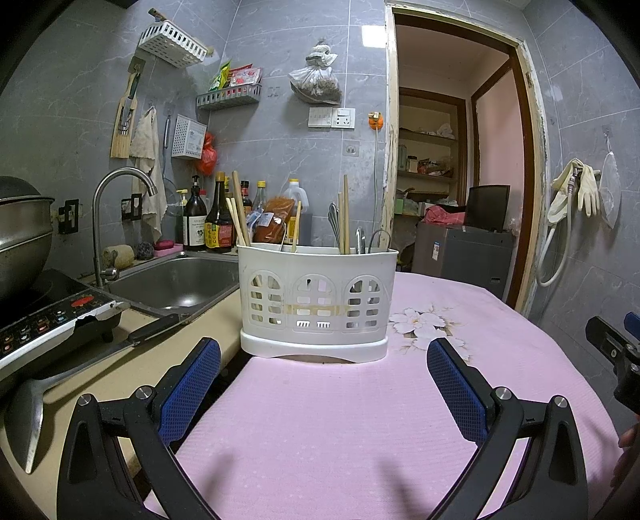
Q: How much distance separates the camera from the point at [501, 159]?
A: 1.203 m
Q: What depth would a depth sensor at the camera report for the point at [347, 118]?
A: 0.763 m
Q: Compared with the point at [511, 377], is the point at [355, 459] closer to the camera? Yes or no?
A: yes
Q: What distance is there between the point at [221, 420] and the point at [379, 441]?
A: 0.132 m
